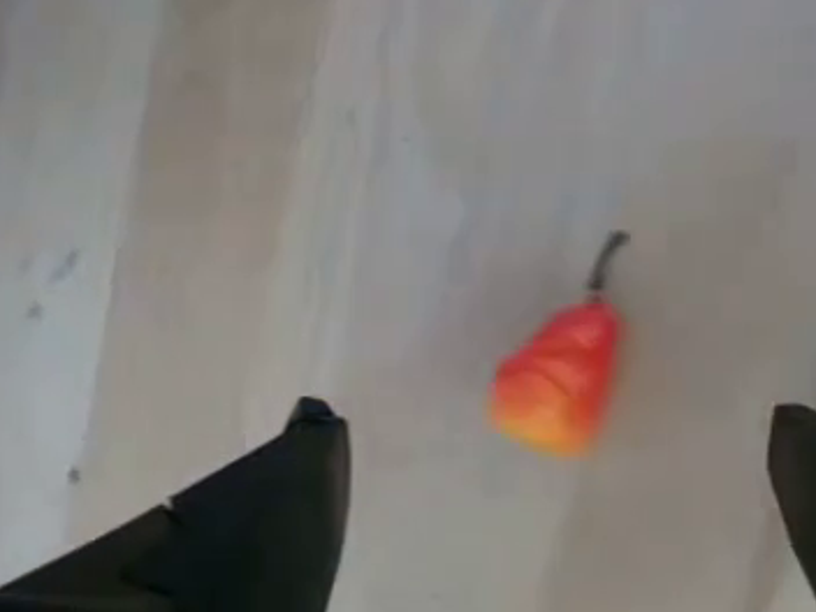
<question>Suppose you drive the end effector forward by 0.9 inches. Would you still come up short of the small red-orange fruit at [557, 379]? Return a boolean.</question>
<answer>True</answer>
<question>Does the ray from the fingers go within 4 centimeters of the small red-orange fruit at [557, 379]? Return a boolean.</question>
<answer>True</answer>
